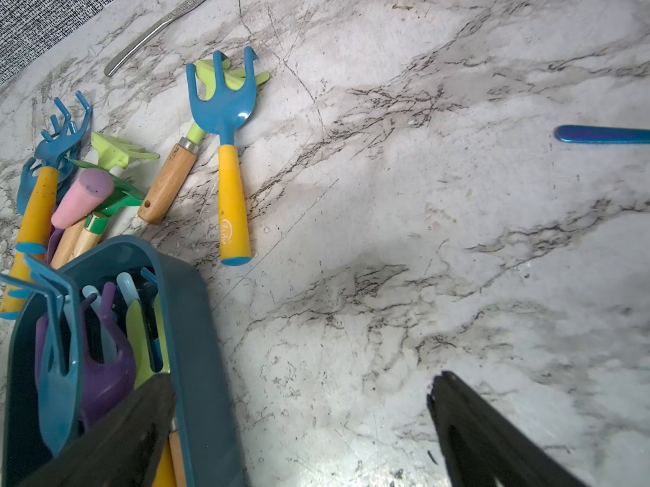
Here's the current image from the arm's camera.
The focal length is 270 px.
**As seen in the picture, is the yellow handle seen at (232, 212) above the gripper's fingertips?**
Yes.

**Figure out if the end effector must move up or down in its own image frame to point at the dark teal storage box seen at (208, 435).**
Down.

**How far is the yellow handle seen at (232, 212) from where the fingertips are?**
Roughly 16.7 cm.

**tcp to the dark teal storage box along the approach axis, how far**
Roughly 4.1 cm.

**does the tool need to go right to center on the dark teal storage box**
No.

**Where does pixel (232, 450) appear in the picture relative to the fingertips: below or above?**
Below.

